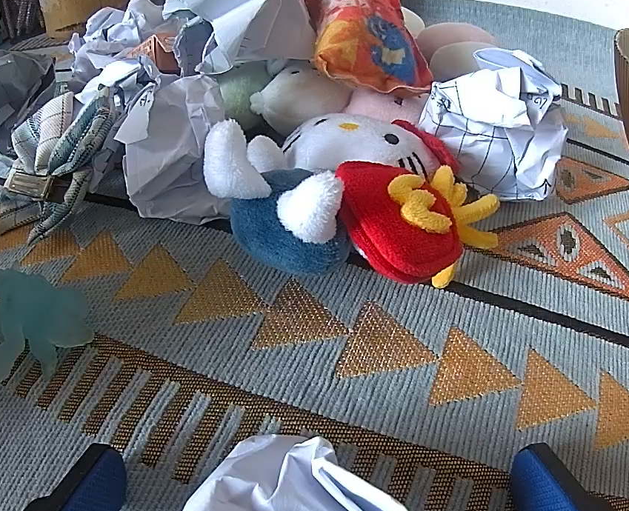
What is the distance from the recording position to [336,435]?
122 millimetres

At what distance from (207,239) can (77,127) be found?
0.242ft

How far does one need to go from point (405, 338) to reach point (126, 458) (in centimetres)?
9.4

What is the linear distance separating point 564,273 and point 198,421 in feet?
0.479

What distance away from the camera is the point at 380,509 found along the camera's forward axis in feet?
0.266

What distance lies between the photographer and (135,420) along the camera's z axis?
0.404ft

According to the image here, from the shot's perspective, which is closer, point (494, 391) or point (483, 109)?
point (494, 391)

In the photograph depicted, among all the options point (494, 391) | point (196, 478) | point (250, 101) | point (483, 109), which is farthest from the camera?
point (250, 101)

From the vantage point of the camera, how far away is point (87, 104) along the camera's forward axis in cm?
17.0

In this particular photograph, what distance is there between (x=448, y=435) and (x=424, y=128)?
0.352 feet

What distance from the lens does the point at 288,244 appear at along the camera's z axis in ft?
0.420

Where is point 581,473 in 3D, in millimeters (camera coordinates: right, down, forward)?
(81, 64, 110)

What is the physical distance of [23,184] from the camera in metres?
0.174

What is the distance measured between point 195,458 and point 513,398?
9.7cm

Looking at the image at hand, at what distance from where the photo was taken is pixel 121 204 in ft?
0.631

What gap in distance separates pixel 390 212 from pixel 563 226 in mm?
108

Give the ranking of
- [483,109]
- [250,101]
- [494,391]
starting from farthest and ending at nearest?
[250,101]
[483,109]
[494,391]

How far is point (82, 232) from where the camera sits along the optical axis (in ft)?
0.594

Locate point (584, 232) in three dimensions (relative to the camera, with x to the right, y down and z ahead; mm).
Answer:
(121, -13, 182)

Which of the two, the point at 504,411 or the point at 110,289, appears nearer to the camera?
the point at 504,411

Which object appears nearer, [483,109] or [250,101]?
[483,109]

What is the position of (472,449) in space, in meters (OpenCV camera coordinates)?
(0.046, 0.055, 0.118)

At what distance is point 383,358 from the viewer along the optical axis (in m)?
0.139
